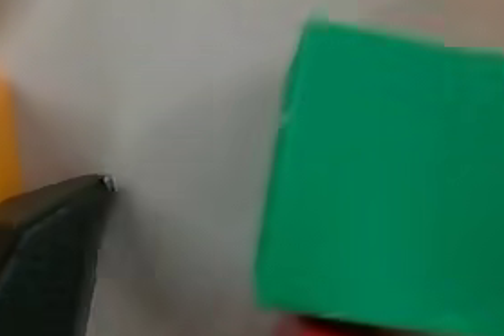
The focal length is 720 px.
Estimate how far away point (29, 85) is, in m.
0.100
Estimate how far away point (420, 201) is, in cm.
8.1
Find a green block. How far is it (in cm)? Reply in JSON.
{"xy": [447, 179], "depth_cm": 8.2}
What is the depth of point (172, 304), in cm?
10.1
